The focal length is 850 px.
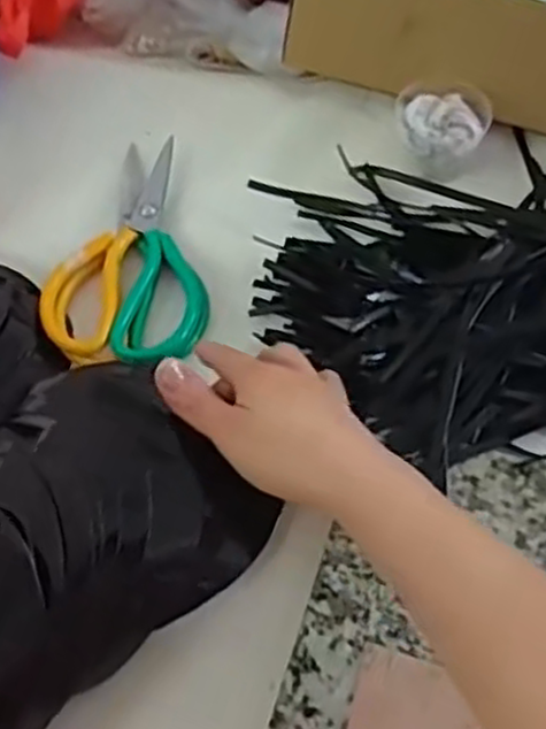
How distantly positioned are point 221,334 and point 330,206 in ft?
0.43

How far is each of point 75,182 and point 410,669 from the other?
1.363 feet

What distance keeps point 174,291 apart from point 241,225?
0.07 m

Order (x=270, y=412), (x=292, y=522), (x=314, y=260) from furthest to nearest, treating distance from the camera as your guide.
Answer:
(x=314, y=260) > (x=292, y=522) > (x=270, y=412)

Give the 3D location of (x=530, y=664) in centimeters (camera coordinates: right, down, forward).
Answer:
(9.8, 11.4, 32.7)

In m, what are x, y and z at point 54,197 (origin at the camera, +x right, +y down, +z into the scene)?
(-0.162, -0.124, 0.626)

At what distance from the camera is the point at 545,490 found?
48.2cm

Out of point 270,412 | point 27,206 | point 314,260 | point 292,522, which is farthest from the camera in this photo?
point 27,206

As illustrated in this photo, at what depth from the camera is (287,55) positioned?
2.136ft

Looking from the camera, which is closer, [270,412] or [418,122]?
[270,412]

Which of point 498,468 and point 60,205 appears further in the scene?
point 60,205

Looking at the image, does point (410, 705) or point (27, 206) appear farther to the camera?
point (27, 206)

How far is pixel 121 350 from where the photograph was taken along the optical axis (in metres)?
0.55

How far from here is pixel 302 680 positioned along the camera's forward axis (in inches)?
16.94

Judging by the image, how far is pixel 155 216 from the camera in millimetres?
598

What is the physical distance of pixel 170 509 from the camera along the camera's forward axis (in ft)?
1.39

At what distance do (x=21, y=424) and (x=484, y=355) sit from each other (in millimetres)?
267

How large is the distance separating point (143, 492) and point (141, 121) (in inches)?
13.70

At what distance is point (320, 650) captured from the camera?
0.44 metres

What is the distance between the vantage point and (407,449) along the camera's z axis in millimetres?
491

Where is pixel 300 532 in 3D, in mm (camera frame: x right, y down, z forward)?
(15, 96, 483)

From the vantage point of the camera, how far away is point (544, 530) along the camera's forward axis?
0.47 meters

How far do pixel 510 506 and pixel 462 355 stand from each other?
0.09m
